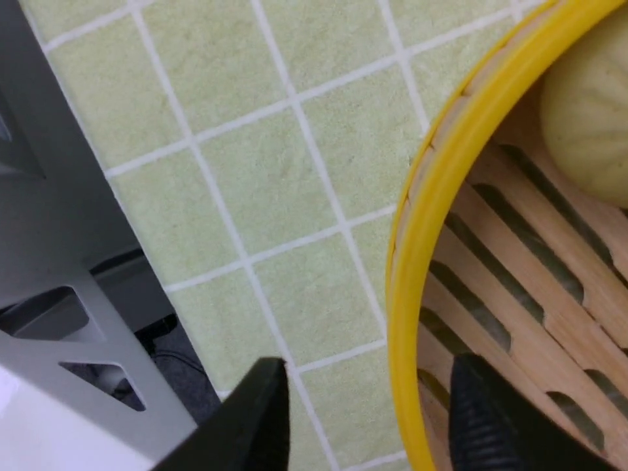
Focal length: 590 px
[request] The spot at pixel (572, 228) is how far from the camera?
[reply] 20.2 cm
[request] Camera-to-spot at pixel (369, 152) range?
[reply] 22.0 cm
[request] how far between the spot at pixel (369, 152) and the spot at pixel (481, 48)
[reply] 5.3 cm
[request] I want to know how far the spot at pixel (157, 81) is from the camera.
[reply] 22.5 cm
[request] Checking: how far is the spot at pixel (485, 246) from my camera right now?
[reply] 21.1 cm
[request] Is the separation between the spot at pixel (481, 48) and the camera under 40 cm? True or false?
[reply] true
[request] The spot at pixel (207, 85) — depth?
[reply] 22.3 cm
